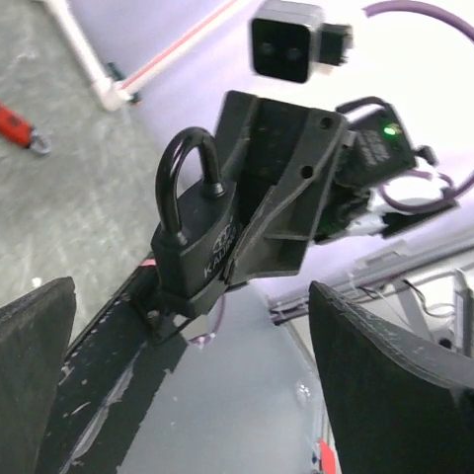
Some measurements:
Prompt: As seen in the frame, should the black steel padlock be carried up or down to reach the shackle?
Response: up

Prompt: Is 7 cm forward too far, in the sense that the gripper's fingertips would go past the black steel padlock? Write 1 for yes and 0 for no.
Response: 1

